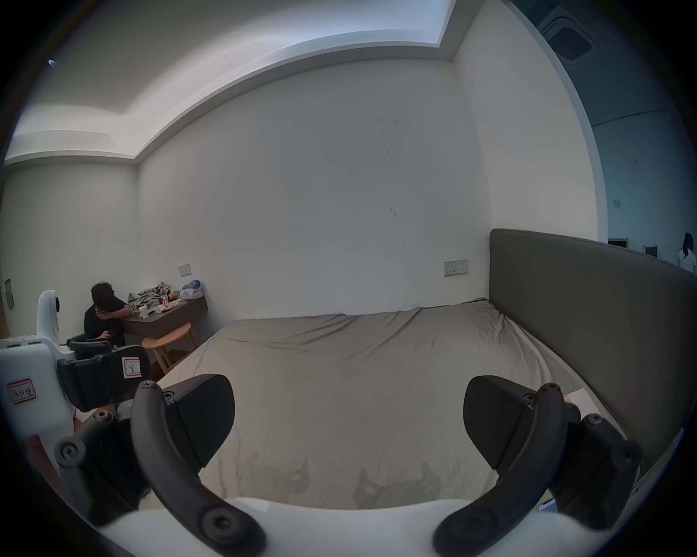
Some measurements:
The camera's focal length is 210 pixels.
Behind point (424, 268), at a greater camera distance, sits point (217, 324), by 0.32 m.
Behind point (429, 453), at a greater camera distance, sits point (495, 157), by 0.49 m.
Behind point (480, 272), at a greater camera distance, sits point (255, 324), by 0.19 m.
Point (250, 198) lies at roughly 1.26 m from the camera.
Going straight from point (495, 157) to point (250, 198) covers 1.62 m.
